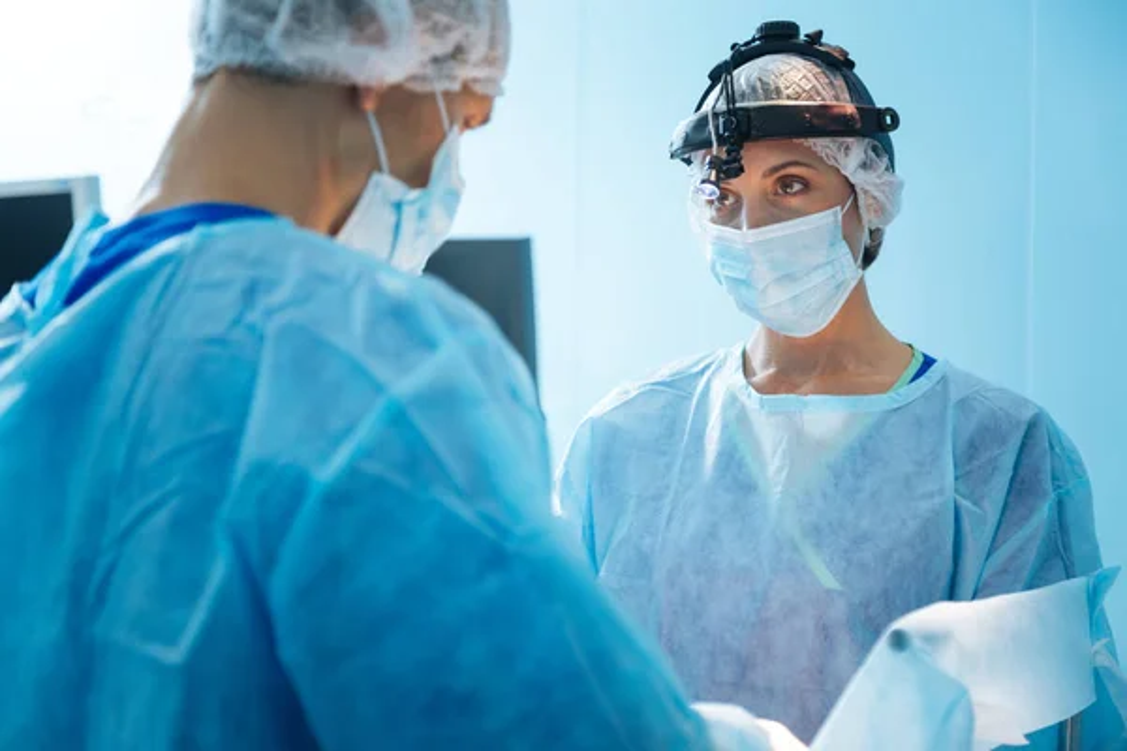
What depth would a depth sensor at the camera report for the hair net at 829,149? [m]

Estimated at 1.8 m.

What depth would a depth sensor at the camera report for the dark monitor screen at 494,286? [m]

Estimated at 2.0 m.

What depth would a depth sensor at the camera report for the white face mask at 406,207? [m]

Estimated at 1.3 m.

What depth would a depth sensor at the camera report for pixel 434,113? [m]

Estimated at 1.3 m.

